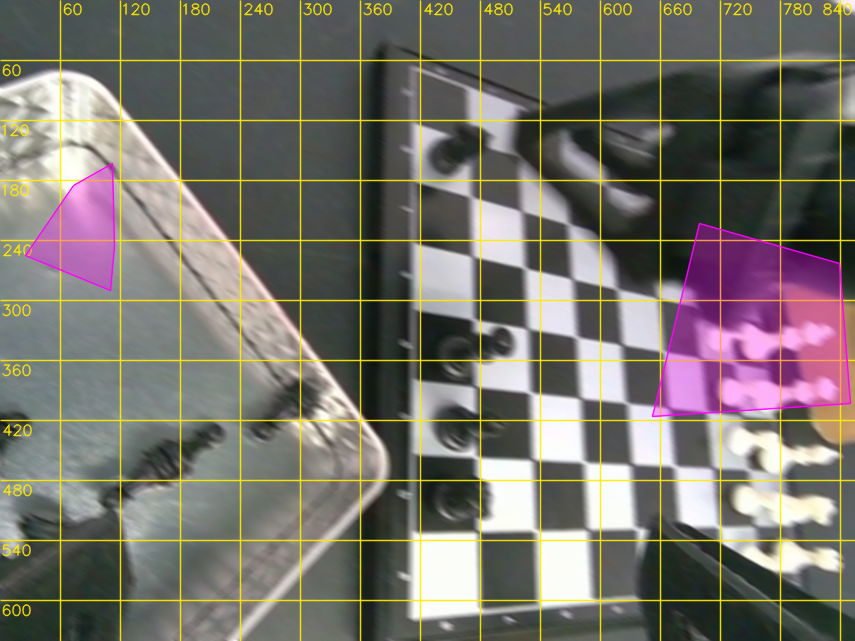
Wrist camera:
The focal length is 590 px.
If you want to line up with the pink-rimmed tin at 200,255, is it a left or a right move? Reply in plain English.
Confirmed: left.
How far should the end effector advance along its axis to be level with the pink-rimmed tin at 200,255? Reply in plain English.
Approx. 13.9 cm.
